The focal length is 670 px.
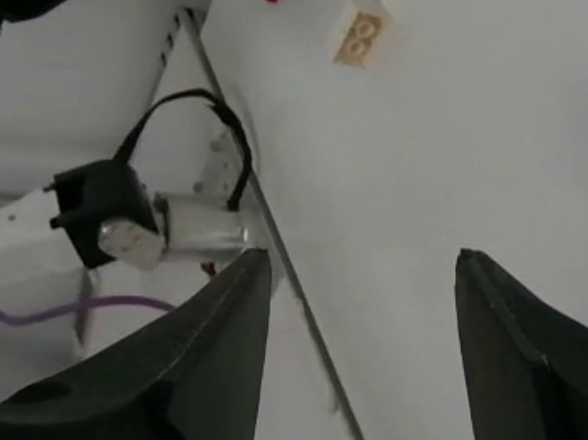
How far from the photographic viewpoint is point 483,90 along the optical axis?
39.1cm

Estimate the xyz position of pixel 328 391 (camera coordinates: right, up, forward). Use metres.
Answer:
(0.028, -0.131, 0.525)

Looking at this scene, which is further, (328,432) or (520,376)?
(328,432)

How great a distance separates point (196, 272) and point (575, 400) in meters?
0.703

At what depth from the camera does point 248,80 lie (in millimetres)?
682

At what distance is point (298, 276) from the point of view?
58.2cm

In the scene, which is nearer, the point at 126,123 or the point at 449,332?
the point at 449,332

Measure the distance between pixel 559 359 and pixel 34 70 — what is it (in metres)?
0.898

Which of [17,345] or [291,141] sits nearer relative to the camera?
[291,141]

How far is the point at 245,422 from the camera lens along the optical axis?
122 millimetres

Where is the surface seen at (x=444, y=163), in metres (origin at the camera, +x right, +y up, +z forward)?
(0.097, 0.036, 0.422)

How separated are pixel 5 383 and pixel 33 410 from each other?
58.46 inches

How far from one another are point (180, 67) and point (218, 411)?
774 millimetres

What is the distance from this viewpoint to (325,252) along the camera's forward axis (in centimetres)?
54.6

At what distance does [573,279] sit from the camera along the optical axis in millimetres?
333

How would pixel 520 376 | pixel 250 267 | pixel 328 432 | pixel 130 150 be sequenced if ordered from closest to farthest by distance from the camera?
pixel 520 376, pixel 250 267, pixel 328 432, pixel 130 150

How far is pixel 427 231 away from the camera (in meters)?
0.435

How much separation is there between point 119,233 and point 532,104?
1.178ft

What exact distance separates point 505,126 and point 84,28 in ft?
2.090

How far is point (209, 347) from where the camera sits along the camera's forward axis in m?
0.095

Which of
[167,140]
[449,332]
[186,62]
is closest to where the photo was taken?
[449,332]

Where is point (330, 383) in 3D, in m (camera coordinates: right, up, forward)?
(0.029, -0.125, 0.525)

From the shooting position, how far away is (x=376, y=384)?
48.2cm
